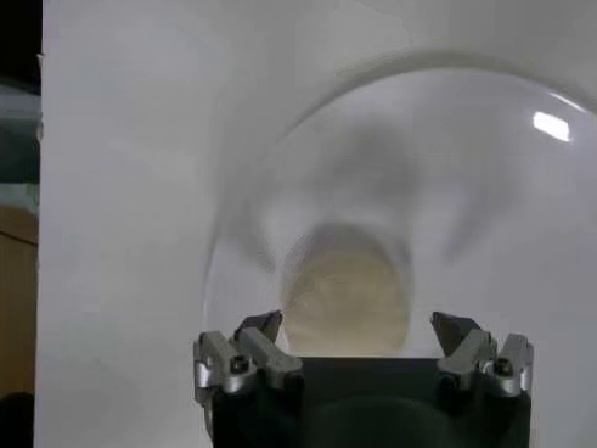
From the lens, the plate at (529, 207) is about twenty-six centimetres away.
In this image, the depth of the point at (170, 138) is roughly twenty-eight centimetres.
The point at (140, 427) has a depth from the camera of twenty-eight centimetres.
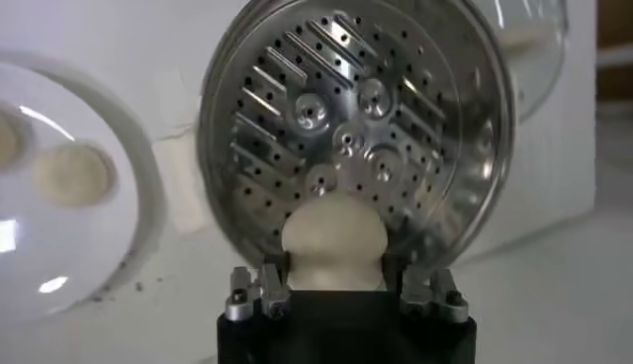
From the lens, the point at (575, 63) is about fifty-eight centimetres away.
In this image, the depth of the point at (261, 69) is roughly thirty-one centimetres.
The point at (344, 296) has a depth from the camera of sixteen centimetres.
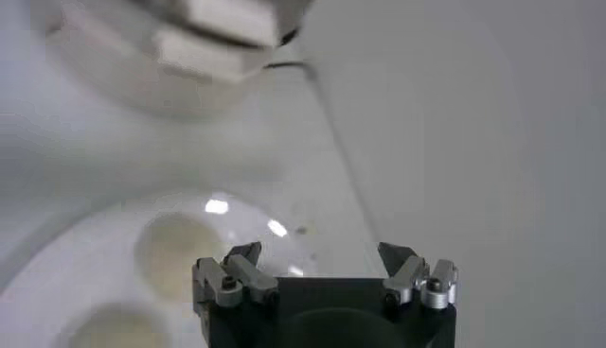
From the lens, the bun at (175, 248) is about thirty-one centimetres away.
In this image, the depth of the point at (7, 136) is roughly twenty-eight centimetres.
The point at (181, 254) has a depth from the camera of thirty-one centimetres.
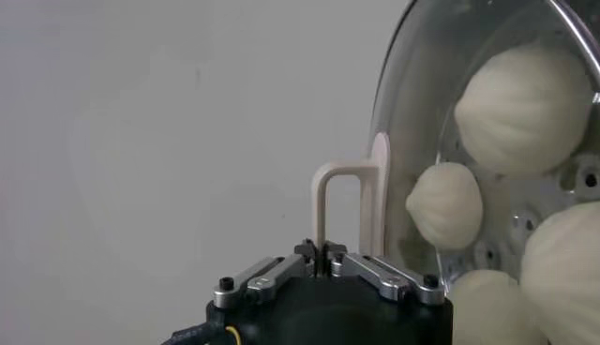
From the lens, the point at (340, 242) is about fifty-two centimetres away.
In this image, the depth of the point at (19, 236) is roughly fifty-one centimetres.
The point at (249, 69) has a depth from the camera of forty-eight centimetres.
